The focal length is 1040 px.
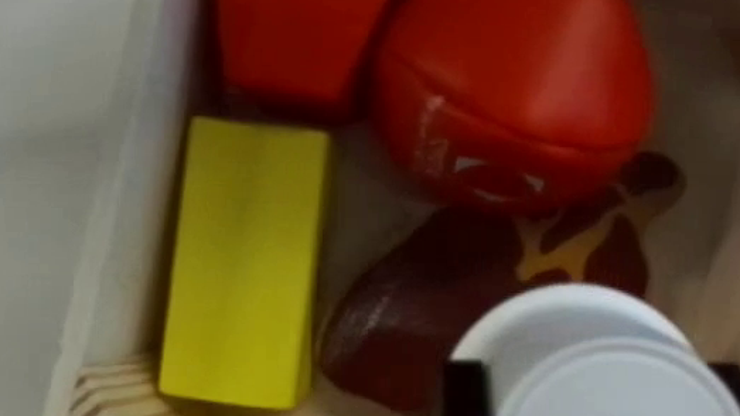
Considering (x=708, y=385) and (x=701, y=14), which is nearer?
(x=708, y=385)

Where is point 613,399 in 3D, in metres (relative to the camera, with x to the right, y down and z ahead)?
(0.034, 0.027, 0.141)

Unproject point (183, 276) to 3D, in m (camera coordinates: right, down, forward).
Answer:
(-0.040, 0.015, 0.223)

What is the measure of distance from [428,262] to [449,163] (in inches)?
1.36

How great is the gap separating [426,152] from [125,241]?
63mm

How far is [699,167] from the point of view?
24.5 centimetres

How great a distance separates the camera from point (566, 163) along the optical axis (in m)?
0.203

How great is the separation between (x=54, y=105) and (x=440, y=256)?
103 mm

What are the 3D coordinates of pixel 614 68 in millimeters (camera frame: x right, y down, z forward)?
(48, -27, 204)

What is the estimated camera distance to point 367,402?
0.796ft

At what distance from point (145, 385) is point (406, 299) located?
2.45 inches

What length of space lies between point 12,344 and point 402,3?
0.424 ft

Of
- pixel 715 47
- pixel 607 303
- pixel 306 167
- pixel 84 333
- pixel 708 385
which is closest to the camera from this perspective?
pixel 708 385

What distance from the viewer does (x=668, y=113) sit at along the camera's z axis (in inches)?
9.70

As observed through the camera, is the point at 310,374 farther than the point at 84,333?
Yes

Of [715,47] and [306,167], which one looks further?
[715,47]

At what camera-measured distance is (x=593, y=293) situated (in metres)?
0.173

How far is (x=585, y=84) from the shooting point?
0.202 metres

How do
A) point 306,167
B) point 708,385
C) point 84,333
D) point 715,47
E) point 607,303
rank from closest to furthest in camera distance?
point 708,385, point 607,303, point 84,333, point 306,167, point 715,47

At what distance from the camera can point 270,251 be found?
0.729ft

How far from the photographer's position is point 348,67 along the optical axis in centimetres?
21.5

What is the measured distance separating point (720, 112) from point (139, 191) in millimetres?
135

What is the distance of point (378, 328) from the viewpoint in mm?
239
